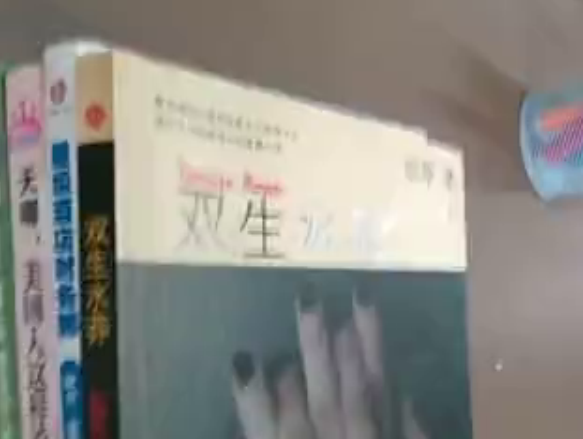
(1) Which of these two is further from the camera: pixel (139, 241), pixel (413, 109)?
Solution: Pixel (413, 109)
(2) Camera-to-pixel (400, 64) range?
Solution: 39.8 cm
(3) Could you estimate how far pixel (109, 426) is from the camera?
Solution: 17.7 cm
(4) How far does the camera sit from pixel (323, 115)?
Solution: 24.0 cm
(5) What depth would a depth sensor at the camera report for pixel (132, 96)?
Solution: 18.9 cm
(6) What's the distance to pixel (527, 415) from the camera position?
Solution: 46.9 cm
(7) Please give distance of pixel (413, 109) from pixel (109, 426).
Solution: 27.5 cm
